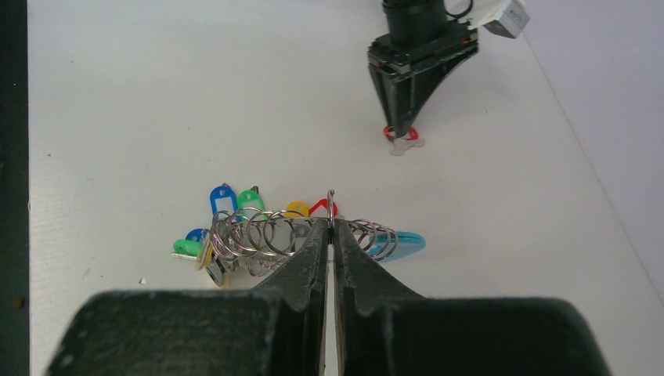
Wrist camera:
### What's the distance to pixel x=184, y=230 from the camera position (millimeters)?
About 287 mm.

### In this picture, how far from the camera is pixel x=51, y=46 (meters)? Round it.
About 0.30 m.

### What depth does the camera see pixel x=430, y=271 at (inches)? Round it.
About 14 in.

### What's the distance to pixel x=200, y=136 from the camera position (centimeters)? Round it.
About 32 cm.

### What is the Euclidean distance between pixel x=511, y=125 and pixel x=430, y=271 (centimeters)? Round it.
About 28 cm.

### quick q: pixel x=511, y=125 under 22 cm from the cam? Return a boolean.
False

